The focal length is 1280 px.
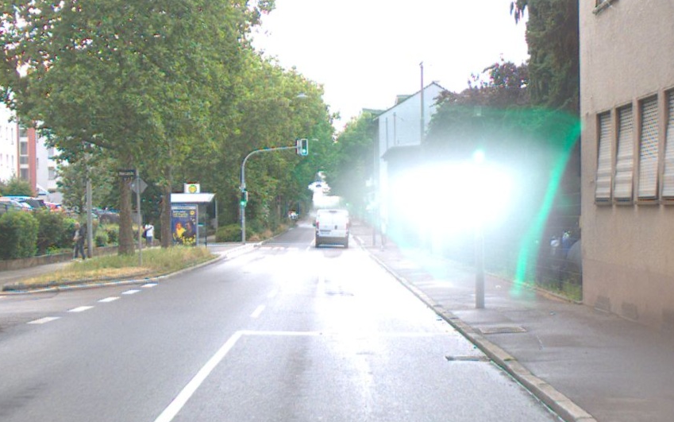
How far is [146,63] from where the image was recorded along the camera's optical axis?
124 feet

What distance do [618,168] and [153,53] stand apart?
20798 mm

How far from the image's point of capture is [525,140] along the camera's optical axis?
31241 mm

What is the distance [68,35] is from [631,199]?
74.6 feet

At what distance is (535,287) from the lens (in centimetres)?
2739

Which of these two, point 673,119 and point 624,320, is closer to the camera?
point 673,119

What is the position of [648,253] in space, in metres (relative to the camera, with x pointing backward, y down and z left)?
(-18.04, 0.57, -4.41)

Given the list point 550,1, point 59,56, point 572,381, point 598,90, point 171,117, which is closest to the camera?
point 572,381

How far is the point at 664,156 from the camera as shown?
56.5 ft

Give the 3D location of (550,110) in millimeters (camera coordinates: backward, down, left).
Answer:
(-25899, -1928, -4327)

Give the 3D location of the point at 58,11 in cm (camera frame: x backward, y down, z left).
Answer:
(-3771, -555, 814)

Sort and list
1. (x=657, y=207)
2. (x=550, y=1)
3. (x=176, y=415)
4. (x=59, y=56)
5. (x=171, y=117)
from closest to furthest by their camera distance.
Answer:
(x=176, y=415), (x=657, y=207), (x=550, y=1), (x=59, y=56), (x=171, y=117)

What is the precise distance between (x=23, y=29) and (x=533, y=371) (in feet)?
103

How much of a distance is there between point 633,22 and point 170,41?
2262 centimetres

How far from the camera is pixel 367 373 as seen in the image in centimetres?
1347

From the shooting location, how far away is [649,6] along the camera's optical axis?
1778 cm

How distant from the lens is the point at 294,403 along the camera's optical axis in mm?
11104

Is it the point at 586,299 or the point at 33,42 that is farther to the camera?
the point at 33,42

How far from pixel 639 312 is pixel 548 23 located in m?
8.57

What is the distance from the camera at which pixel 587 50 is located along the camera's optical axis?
73.1 feet

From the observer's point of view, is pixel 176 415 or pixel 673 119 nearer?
pixel 176 415

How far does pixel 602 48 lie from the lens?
2076cm

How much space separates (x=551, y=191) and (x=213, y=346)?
1428 centimetres
